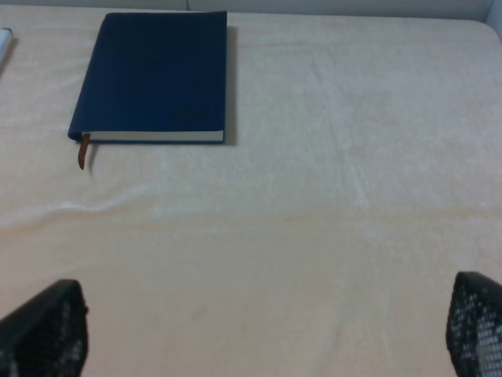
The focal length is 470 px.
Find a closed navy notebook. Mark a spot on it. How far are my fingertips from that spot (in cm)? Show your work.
Where the fingertips would meet: pixel (267, 312), depth ≈ 12.0 cm
Closed navy notebook: pixel (153, 74), depth ≈ 53.1 cm
Ahead = object depth − fingertip depth = 53.1 − 12.0 = 41.1 cm
Right of the fingertips ≈ -11.2 cm
Down from the fingertips ≈ -16.2 cm
Total distance = √(ahead² + right² + down²) = √(41.1² + (-11.2)² + (-16.2)²) = 45.6 cm
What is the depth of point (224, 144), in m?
0.495
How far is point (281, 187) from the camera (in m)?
0.461
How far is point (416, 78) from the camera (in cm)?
56.8
